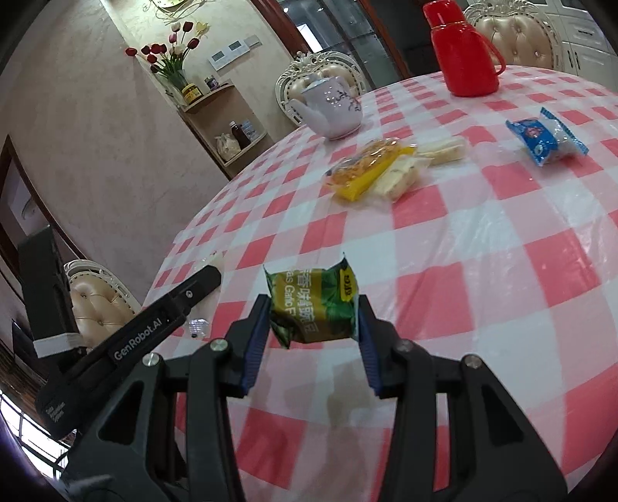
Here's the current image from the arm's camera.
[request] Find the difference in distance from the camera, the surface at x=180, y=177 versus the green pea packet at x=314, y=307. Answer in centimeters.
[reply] 82.4
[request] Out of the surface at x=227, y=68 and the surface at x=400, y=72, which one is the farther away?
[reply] surface at x=400, y=72
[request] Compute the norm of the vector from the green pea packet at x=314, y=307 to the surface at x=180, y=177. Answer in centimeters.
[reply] 106.8
